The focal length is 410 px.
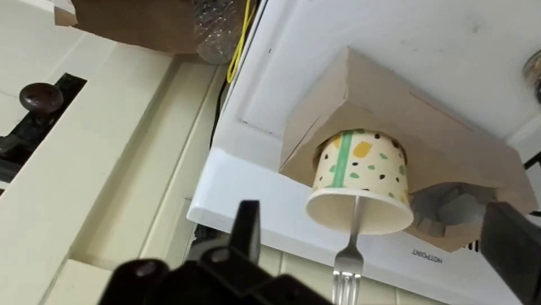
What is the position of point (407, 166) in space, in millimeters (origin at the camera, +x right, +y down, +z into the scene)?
(120, 12, 356)

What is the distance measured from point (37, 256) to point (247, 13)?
34.4 centimetres

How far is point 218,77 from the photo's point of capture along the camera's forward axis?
73.6cm

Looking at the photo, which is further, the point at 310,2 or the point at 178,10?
the point at 178,10

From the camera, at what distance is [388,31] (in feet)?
1.160

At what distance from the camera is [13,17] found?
843mm

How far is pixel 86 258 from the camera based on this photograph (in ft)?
1.487

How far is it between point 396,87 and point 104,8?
1.394 ft

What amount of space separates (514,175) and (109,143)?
1.526ft

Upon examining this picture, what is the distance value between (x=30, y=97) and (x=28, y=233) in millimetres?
295

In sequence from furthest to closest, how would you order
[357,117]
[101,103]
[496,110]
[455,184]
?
[101,103] → [455,184] → [496,110] → [357,117]

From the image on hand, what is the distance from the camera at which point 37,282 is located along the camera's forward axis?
40.6 cm

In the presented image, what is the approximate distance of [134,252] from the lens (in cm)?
47.6

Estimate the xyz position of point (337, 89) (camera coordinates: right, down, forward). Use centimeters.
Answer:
(5.5, -5.1, 33.5)

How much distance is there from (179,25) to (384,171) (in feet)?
1.406

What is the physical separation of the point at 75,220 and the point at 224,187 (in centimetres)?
16.3

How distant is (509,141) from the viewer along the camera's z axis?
0.406 meters

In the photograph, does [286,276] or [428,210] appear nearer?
[286,276]

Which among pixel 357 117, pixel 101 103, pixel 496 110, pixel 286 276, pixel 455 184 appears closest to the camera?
pixel 286 276

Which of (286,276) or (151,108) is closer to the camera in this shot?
(286,276)

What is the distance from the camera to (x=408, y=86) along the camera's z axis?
370mm

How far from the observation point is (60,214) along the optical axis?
0.459 meters

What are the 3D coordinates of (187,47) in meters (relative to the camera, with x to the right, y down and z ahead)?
(-0.123, -0.155, 0.631)
